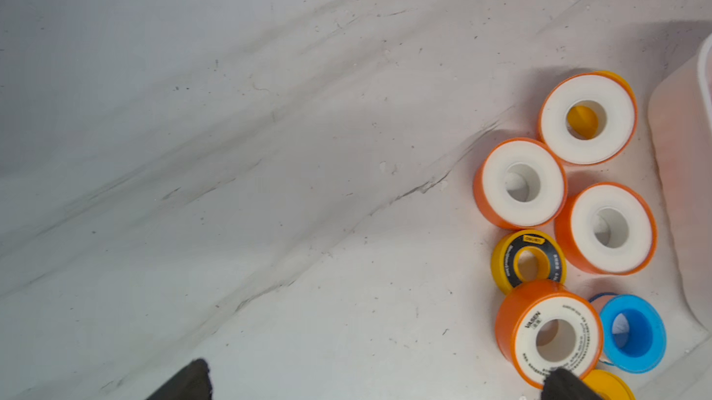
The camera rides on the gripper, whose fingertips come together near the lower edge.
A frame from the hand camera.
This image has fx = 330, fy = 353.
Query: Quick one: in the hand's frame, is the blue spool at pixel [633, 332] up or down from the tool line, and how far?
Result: down by 12.3 cm
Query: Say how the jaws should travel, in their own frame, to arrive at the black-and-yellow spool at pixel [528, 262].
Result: right by 11.7 cm, down by 7.8 cm, forward by 16.0 cm
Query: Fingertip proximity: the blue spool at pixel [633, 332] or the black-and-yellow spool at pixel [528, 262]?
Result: black-and-yellow spool
